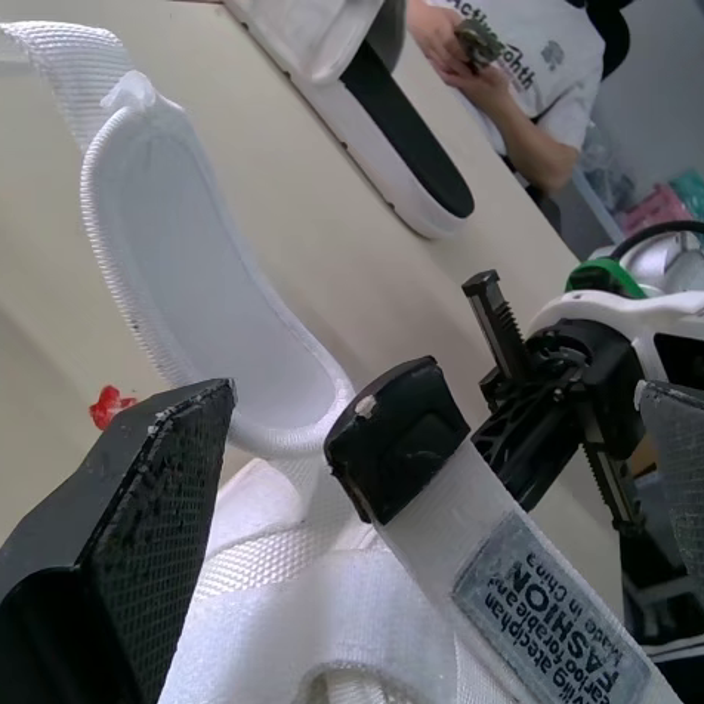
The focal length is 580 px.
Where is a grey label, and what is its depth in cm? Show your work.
Position in the image: (562, 647)
Opposite edges: (510, 667), (589, 596)
Size in the image = sqrt((589 - 510)**2 + (667 - 596)**2) = 106 px
True size ~ 2.2 cm
Distance = focal length * true size / size in the image = 580 * 2.2 / 106 = 12.0 cm
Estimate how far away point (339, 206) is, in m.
0.308
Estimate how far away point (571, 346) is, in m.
0.233
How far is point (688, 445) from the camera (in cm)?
8.7
